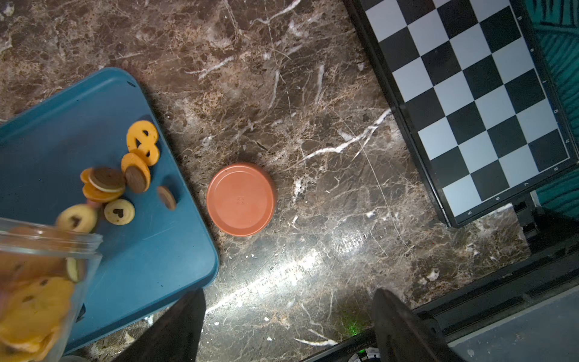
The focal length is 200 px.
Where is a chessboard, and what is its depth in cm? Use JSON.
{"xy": [455, 53], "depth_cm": 20.8}
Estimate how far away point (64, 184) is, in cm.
25.2
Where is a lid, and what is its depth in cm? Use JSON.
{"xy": [242, 194], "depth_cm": 23.5}
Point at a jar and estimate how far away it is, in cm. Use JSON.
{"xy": [49, 258], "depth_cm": 15.8}
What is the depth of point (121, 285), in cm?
26.0
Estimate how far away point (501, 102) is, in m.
0.211
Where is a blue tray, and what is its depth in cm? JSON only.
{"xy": [67, 136], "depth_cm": 24.8}
